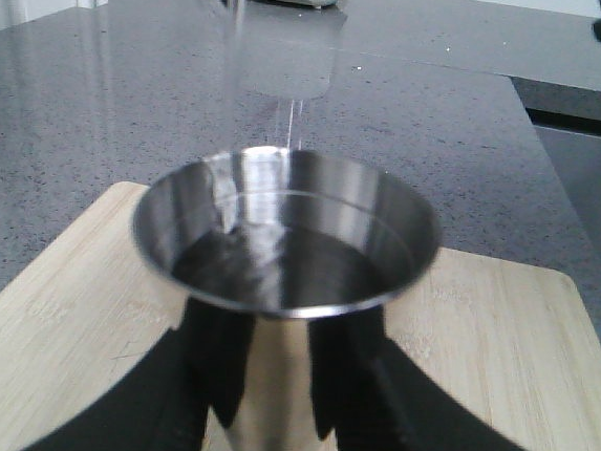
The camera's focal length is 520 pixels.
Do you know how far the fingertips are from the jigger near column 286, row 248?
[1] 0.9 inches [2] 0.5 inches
1
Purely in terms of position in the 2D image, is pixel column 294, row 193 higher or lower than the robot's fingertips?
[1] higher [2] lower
1
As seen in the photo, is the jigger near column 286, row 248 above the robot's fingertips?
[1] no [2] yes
2
